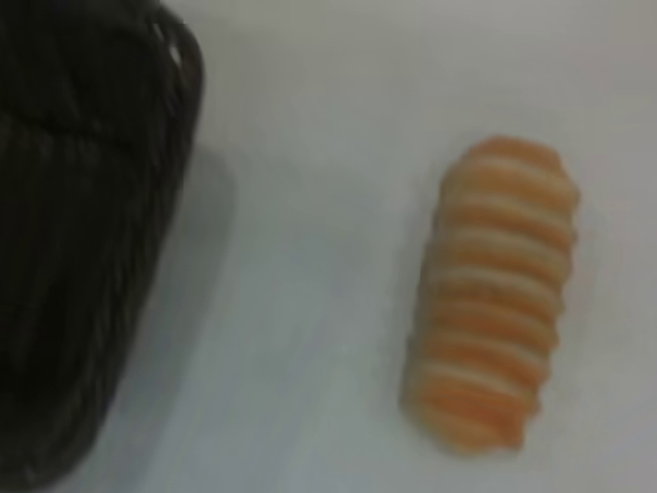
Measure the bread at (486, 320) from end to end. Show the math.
Real size ≈ 15.0 cm
Edge pixels: (461, 452), (522, 140)
Size in pixels = √((522 - 461)² + (452 - 140)²) = 318 px
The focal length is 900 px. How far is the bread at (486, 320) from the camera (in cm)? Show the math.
Distance = focal length · real size / size in pixels = 900 · 15.0 / 318 = 42.5 cm
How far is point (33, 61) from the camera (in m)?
0.41
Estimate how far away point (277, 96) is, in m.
0.48
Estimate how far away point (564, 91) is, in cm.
46.5
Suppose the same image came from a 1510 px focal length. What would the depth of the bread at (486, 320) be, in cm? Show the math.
Distance = focal length · real size / size in pixels = 1510 · 15.0 / 318 = 71.2 cm
